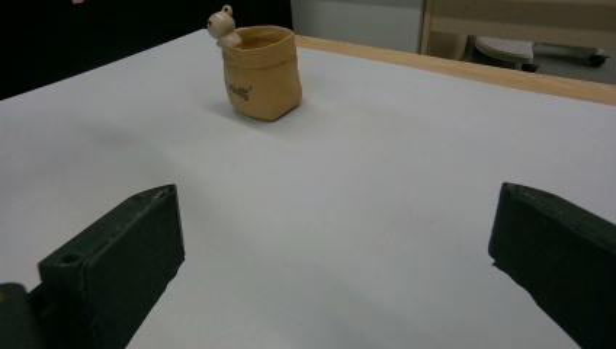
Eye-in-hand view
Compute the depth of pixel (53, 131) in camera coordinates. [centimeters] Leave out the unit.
37.3

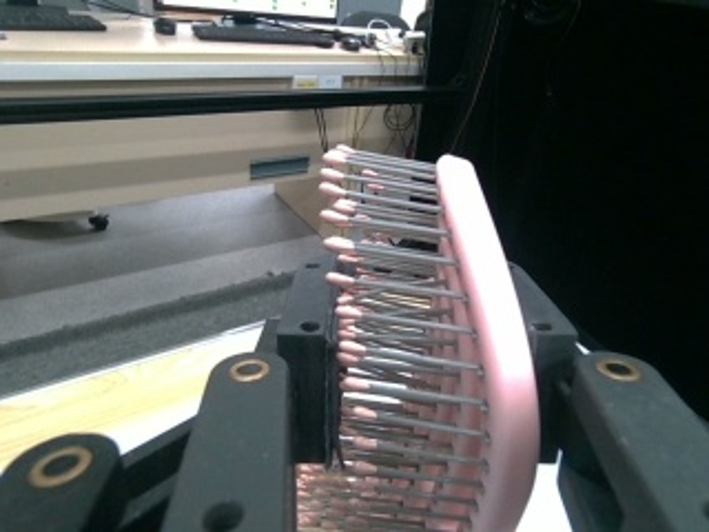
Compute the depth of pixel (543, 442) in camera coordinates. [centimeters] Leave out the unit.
8.1

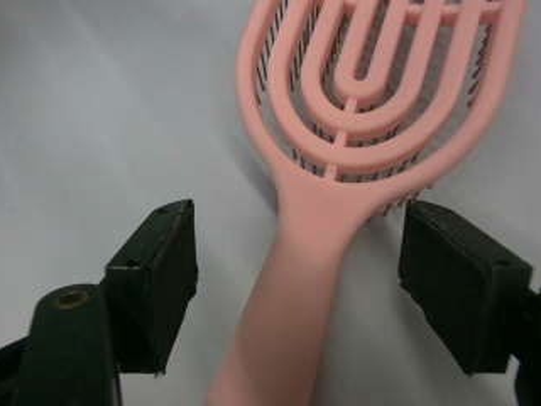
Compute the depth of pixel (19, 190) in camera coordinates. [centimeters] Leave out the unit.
15.1

